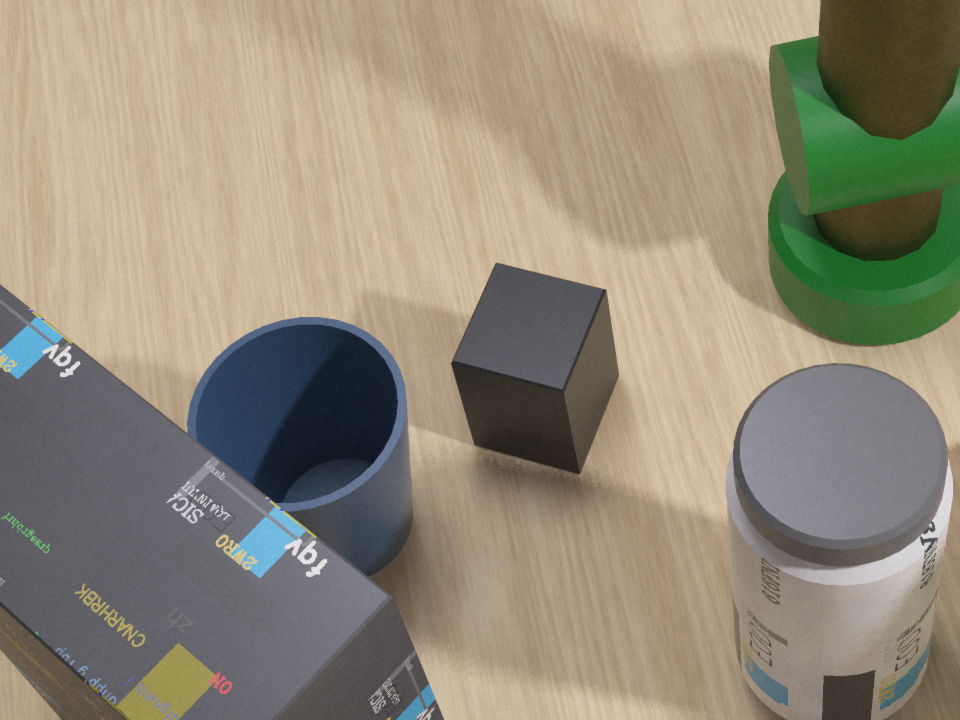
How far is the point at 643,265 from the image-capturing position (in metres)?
0.765

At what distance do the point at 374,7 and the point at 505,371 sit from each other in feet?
0.800

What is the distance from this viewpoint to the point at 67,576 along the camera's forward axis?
0.490 metres

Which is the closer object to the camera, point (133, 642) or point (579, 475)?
point (133, 642)

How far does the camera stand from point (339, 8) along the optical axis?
856 mm

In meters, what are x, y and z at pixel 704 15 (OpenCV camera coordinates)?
(0.095, -0.145, 0.826)

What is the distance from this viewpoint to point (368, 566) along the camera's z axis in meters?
0.702

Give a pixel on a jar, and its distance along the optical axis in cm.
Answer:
(836, 541), 53.9 cm

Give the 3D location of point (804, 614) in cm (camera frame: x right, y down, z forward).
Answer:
(9.5, 7.5, 57.6)

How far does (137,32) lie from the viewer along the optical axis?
2.839 feet

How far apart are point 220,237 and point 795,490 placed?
330 millimetres

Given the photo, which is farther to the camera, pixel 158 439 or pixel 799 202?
pixel 799 202

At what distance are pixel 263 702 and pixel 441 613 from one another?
0.237 metres

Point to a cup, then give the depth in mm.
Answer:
[315,431], 719 mm

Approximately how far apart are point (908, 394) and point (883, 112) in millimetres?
115

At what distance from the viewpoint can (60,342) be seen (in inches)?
20.79

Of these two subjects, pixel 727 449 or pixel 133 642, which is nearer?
pixel 133 642

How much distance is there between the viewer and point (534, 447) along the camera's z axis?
2.344 feet

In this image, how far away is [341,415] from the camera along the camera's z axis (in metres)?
0.713
